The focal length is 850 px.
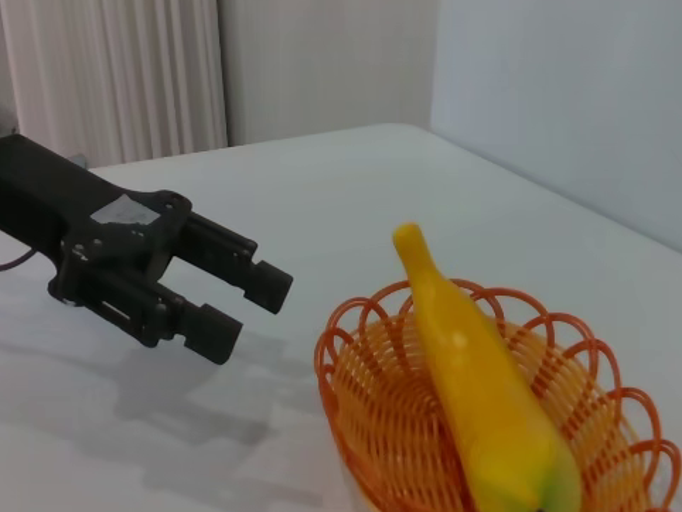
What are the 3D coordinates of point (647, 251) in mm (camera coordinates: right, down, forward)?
(192, -3, 549)

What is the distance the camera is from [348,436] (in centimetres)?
34.3

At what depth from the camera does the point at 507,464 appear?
0.27 meters

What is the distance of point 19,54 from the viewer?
136.4cm

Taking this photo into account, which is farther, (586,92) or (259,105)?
(259,105)

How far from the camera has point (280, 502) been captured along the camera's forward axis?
33.7cm

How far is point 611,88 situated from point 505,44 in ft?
0.38

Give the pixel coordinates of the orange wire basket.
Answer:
(365,406)

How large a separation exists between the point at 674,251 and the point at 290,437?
0.987 ft

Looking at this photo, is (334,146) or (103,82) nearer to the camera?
(334,146)

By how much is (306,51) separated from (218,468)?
102.1 centimetres

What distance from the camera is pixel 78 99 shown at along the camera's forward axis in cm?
143.6

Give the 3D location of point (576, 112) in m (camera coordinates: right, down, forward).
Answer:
(0.165, -0.101, 0.612)

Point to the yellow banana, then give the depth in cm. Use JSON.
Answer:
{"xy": [486, 392], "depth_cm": 30.2}

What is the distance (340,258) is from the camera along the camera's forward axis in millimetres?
541

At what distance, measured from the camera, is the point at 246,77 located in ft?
4.99

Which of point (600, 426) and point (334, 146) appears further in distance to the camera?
point (334, 146)

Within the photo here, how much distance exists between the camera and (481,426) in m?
0.29

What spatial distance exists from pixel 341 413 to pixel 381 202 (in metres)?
0.30
